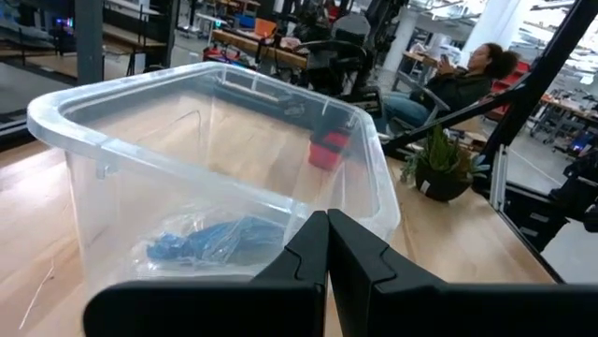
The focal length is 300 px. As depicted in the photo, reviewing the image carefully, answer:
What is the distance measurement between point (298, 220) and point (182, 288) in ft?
0.33

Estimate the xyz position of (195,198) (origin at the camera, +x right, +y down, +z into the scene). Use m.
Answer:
(-0.051, 0.013, 0.146)

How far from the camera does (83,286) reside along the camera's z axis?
0.23 m

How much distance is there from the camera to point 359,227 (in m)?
0.09

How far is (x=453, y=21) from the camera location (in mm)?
3717

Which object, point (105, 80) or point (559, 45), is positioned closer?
point (559, 45)

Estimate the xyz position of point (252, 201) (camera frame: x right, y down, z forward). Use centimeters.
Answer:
(-2.2, 1.4, 13.5)

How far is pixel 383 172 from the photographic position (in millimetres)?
191

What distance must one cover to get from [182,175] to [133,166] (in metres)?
0.02

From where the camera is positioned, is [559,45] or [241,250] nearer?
[241,250]

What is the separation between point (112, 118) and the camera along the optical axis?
0.19 metres

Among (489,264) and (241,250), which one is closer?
(241,250)

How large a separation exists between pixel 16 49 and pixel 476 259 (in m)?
2.27

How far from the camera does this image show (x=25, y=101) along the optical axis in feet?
6.98

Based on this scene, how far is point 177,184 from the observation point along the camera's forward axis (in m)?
0.14

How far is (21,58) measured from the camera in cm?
154.0

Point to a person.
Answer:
(468,76)

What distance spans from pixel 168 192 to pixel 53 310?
0.15 m
